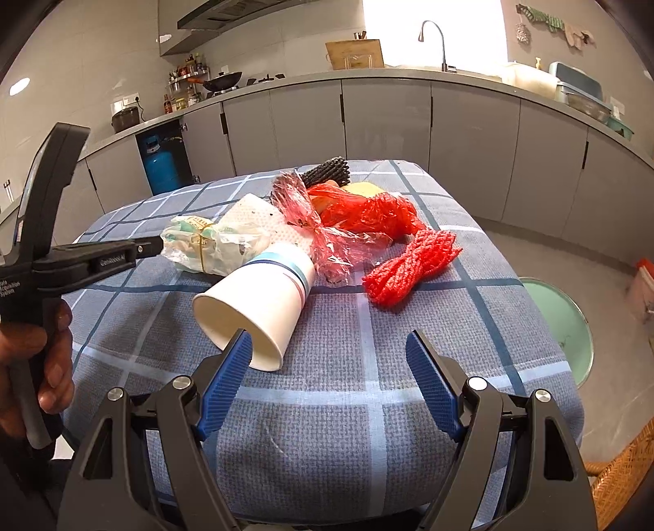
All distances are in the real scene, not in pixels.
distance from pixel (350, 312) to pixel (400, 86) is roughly 113.4 cm
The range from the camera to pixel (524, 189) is 90.5 cm.
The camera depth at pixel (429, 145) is 101.3 cm.
